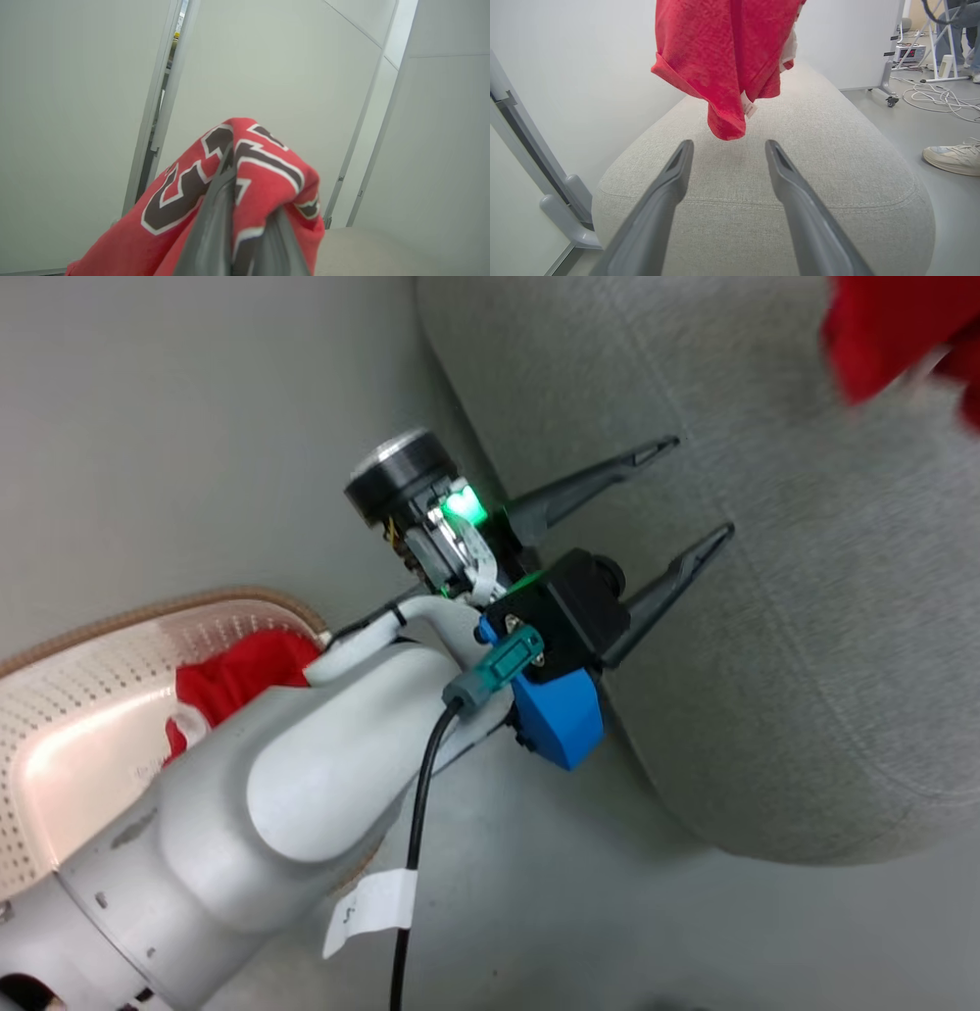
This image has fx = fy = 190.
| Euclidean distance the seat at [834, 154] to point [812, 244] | 0.250 m. |
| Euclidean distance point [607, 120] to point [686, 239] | 0.592 m. |
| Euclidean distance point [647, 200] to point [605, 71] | 0.763 m. |
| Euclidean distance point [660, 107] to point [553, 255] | 0.701 m. |
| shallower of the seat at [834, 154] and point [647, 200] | Point [647, 200]. |
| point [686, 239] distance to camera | 0.260 m. |
